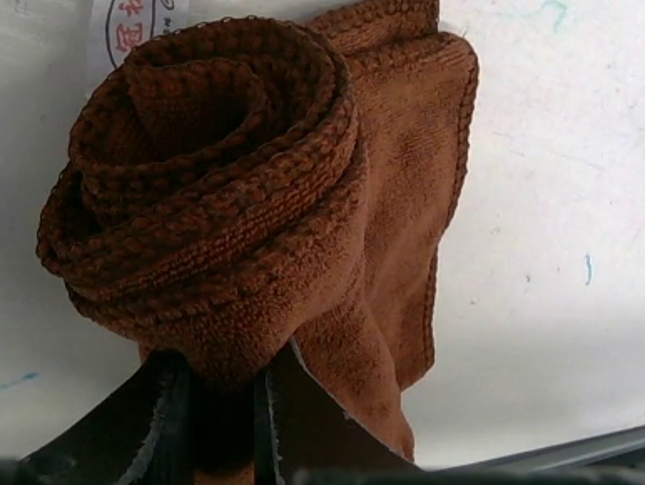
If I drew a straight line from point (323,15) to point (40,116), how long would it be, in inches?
2.8
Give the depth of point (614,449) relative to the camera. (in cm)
49.1
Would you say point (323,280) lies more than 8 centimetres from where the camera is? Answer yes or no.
yes
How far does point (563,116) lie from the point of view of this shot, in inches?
9.4
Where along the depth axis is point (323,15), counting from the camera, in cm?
15.6
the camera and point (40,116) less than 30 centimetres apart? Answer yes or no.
yes
